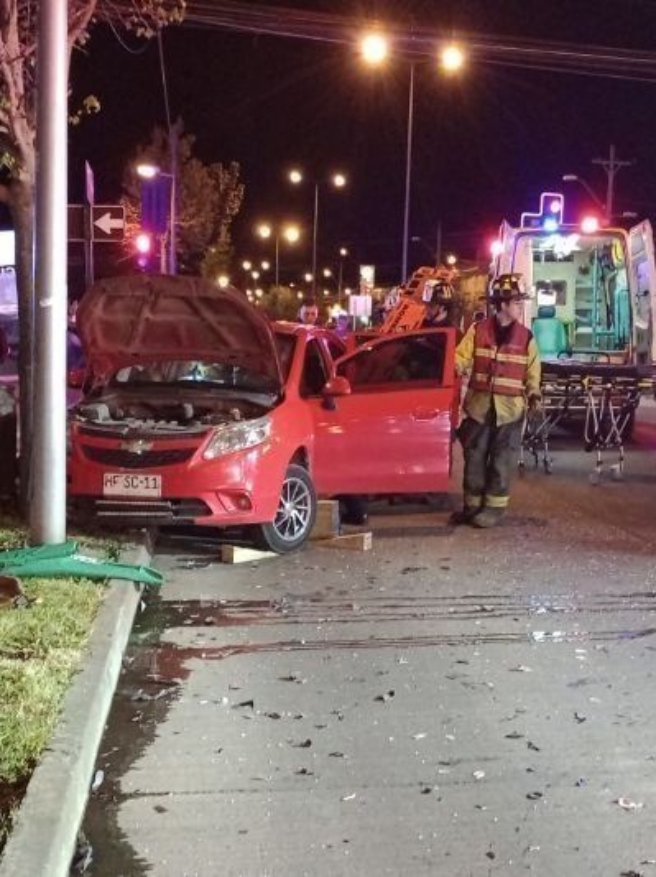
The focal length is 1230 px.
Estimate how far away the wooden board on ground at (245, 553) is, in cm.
869.5
